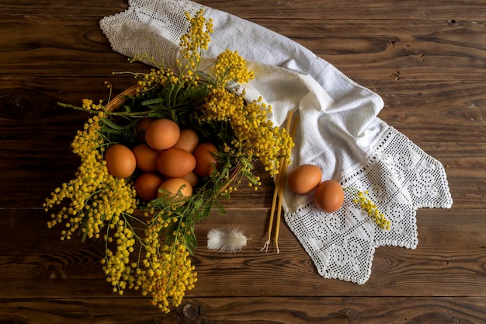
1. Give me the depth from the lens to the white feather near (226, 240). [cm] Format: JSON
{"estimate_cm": 107.3}
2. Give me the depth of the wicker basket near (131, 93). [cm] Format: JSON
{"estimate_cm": 97.9}
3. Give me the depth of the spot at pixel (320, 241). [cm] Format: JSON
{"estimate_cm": 108.5}
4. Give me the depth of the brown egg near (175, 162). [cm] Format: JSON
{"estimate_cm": 94.7}
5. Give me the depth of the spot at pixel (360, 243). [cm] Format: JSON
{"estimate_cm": 108.5}
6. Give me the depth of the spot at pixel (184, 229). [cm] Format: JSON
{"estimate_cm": 96.4}
